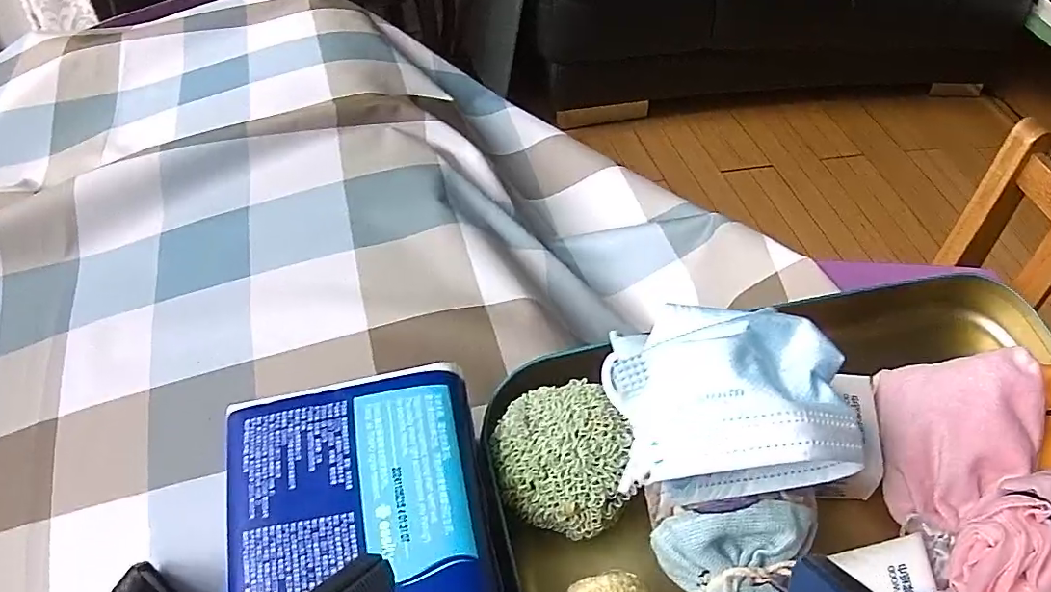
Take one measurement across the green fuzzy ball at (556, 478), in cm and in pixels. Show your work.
Physical span: about 5.7 cm
Edges: (550, 531), (567, 384)
Span in the image = sqrt((567 - 550)^2 + (531 - 384)^2) = 148 px
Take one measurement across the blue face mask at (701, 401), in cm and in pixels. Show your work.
Physical span: about 6.9 cm
Edges: (624, 415), (830, 380)
Span in the image = sqrt((830 - 624)^2 + (415 - 380)^2) = 209 px
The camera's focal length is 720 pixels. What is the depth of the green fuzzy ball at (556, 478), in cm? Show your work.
Depth = focal length * physical span / span in the image = 720 * 5.7 / 148 = 27.7 cm
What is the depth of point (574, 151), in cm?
55.4
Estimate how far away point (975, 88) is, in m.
1.256
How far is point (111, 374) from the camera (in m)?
0.330
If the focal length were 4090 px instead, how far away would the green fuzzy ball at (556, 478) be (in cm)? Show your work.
Depth = focal length * physical span / span in the image = 4090 * 5.7 / 148 = 157.5 cm
